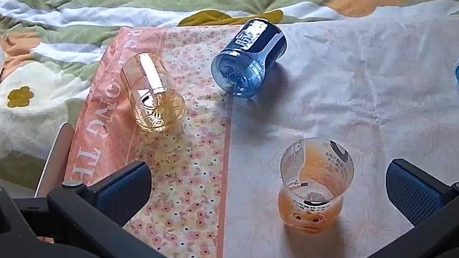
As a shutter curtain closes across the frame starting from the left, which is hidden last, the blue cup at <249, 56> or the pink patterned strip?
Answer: the blue cup
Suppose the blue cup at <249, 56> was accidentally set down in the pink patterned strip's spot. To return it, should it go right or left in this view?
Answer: right
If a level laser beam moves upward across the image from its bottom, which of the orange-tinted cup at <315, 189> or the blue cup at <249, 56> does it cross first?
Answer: the orange-tinted cup
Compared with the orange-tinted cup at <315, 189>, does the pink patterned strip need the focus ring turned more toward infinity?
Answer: yes
